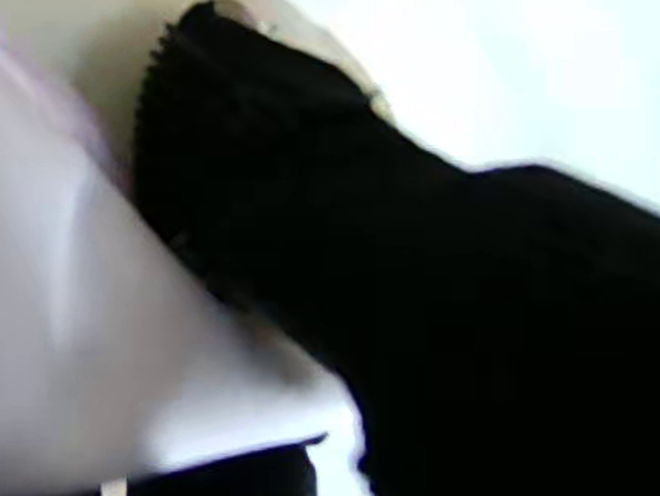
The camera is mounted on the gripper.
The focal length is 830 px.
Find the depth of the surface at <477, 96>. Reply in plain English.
The camera is separated from the surface at <477, 96> by 650 millimetres.
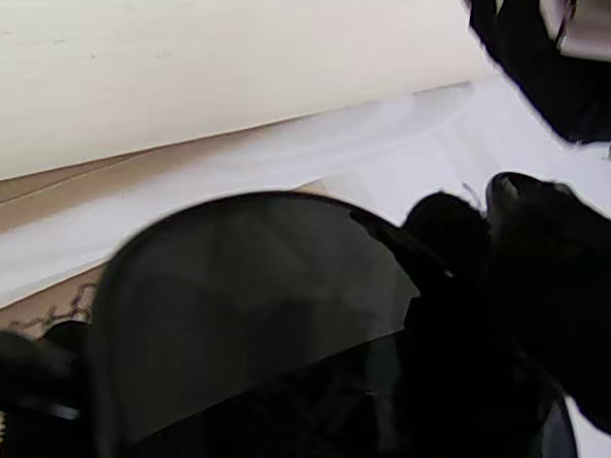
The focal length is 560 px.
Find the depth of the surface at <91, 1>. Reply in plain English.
The camera is separated from the surface at <91, 1> by 312 millimetres.
